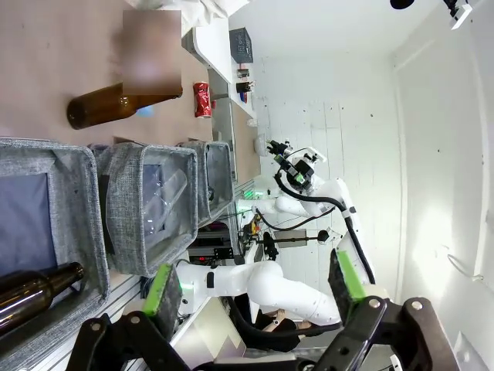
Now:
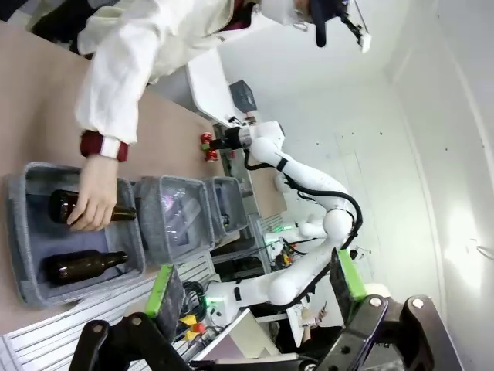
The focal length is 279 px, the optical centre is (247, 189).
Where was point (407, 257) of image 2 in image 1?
[371, 244]
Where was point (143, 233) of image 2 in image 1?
[107, 231]
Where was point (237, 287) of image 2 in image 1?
[211, 272]
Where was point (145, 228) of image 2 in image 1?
[111, 224]
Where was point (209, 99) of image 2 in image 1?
[209, 42]
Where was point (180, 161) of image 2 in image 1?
[166, 116]
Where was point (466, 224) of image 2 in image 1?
[441, 230]
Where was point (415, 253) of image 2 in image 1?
[380, 242]
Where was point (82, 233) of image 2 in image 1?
[15, 239]
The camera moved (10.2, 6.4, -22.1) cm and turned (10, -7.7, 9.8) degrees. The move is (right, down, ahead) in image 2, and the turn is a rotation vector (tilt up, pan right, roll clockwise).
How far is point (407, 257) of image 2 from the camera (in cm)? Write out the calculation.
Match in image 1: (371, 244)
Lens distortion: too large to triangulate
Depth by eye ≈ 331.5 cm
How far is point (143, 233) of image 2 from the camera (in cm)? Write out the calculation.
Match in image 1: (107, 231)
Lens distortion: too large to triangulate
Depth by eye ≈ 63.0 cm
